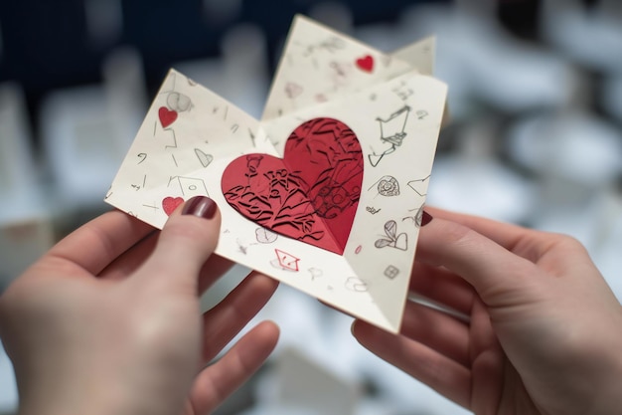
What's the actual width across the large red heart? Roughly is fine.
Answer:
My estimate is 2 inches.
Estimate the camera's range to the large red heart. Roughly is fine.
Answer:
13 inches or so.
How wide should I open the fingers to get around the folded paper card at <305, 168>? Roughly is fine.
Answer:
5 inches
